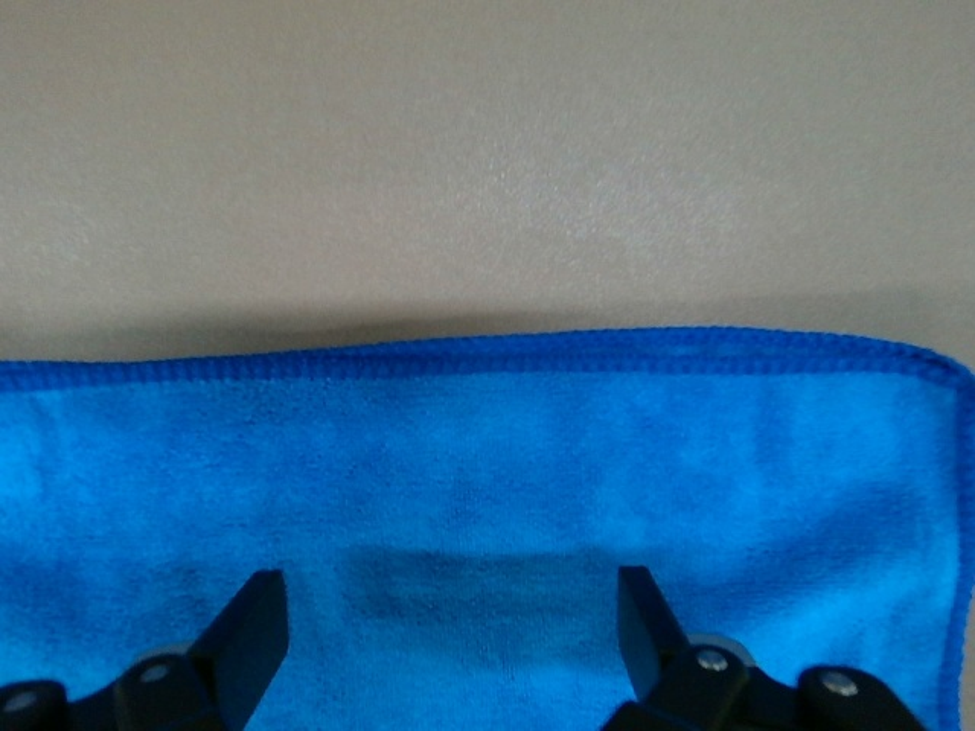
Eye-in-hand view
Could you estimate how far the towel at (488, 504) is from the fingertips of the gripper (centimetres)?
Looks like 2.7 centimetres.

